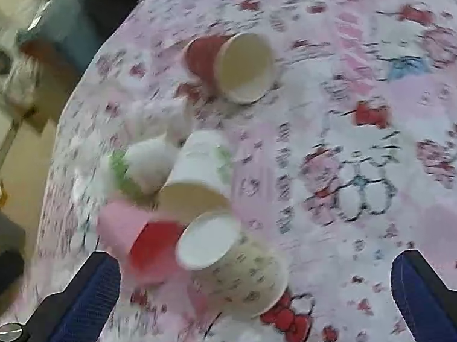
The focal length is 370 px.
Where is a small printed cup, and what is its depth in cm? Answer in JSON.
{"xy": [241, 276], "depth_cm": 25.9}
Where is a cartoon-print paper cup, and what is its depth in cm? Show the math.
Pixel: (238, 67)
Opposite edges: (227, 35), (232, 101)
Apparent size = sqrt((232 - 227)**2 + (101 - 35)**2) = 66 px
Real size ~ 7.8 cm
Distance = focal length * real size / apparent size = 370 * 7.8 / 66 = 43.7 cm
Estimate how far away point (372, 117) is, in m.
0.359
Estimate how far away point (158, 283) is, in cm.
35.1
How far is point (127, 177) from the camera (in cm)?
39.2
